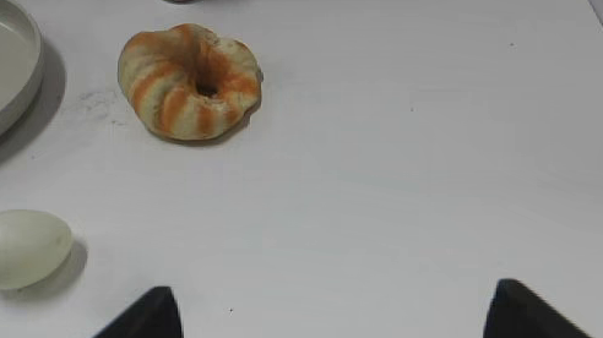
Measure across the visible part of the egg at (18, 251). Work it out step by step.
Real size ~ 4.4 cm
Edges: (18, 210), (18, 288)
Apparent size = 288 - 210 = 78 px
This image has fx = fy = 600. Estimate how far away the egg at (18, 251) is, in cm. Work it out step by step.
Depth = focal length * real size / apparent size = 600 * 4.4 / 78 = 33.8 cm
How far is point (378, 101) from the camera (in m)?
0.456
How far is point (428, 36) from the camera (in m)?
0.503
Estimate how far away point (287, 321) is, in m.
0.349
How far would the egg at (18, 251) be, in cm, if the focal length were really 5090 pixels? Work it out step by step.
Depth = focal length * real size / apparent size = 5090 * 4.4 / 78 = 287.1 cm
